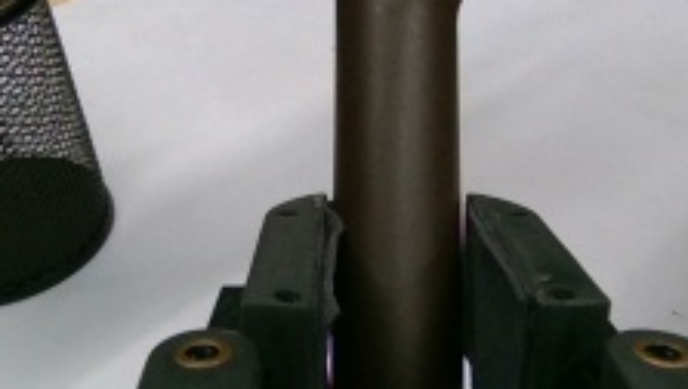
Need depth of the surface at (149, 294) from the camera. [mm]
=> Approximately 232 mm.
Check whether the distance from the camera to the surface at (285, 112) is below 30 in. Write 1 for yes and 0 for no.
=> 1
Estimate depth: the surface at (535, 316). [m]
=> 0.074 m.
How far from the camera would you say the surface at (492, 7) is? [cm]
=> Depth: 41.2 cm.
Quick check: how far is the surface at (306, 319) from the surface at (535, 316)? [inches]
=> They're about 1.0 in apart.
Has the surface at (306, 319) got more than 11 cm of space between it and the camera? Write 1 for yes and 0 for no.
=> 0
